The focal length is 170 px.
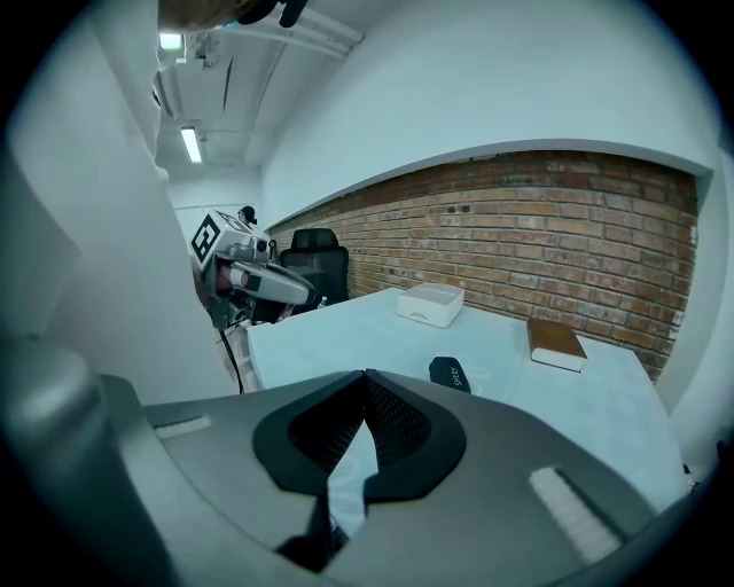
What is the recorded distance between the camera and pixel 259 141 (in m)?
2.416

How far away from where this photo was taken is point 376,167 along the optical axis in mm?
877

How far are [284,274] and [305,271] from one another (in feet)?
3.386

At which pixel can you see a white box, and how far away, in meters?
(432, 304), 0.563 meters

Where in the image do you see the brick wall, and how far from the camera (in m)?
(516, 242), 0.566 m

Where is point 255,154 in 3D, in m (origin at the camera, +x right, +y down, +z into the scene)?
(-2.516, -2.986, 2.859)

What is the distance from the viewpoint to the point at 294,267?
46.15 inches

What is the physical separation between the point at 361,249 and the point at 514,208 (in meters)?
1.002

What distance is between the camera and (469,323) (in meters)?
0.574

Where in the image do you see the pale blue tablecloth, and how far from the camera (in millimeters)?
(345, 334), 545 millimeters

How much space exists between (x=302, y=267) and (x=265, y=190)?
334.8 cm

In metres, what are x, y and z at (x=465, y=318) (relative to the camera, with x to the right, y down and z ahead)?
(0.374, 0.115, 0.620)

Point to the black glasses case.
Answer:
(450, 375)

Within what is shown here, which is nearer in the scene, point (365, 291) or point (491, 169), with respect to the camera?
point (491, 169)

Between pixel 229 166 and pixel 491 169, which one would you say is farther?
pixel 229 166

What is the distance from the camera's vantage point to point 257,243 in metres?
0.225

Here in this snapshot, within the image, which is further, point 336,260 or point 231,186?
point 231,186

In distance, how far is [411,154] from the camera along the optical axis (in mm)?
699

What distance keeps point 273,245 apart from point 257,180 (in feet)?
6.106

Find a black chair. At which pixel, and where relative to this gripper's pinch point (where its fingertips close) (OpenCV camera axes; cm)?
(312,256), offset (-40.6, -29.2, 112.3)

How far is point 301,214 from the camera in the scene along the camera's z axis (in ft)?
7.001

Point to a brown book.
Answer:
(556, 343)

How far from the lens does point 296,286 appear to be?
0.636 ft
